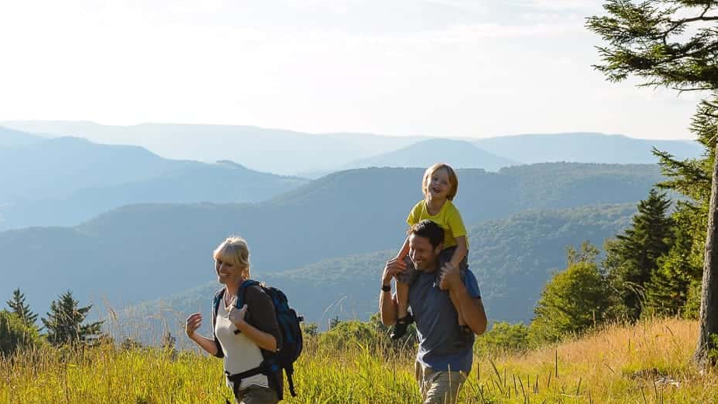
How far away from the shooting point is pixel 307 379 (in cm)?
634

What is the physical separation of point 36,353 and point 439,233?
5.22 metres

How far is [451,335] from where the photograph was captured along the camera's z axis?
4.56 m

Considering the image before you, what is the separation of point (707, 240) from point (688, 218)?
52.0 ft

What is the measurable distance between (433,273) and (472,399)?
2529mm

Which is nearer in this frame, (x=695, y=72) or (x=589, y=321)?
(x=695, y=72)

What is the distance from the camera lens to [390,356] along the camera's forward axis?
25.6 ft

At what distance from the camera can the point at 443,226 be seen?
497 centimetres

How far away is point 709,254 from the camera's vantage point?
38.0 feet

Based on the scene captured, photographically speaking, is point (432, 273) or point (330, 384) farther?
point (330, 384)

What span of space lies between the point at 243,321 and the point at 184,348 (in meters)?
3.84

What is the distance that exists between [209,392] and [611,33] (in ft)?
27.2

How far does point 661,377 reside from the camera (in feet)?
33.2

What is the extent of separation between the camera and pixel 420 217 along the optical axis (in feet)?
17.1

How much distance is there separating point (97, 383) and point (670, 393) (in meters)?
5.46

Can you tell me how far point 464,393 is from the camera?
681 cm

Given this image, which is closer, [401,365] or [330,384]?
[330,384]

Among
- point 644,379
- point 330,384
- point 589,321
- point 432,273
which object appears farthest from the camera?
point 589,321

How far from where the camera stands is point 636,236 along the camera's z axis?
46.7 meters

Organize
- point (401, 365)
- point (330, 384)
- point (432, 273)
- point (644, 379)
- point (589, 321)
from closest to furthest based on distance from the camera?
point (432, 273) < point (330, 384) < point (401, 365) < point (644, 379) < point (589, 321)

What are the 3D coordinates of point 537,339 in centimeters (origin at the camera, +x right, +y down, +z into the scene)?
(1057, 825, 4759)

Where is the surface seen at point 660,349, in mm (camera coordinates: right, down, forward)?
(4976, 2469, 13403)

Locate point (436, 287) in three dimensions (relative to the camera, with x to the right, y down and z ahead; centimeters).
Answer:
(44, 51, 466)
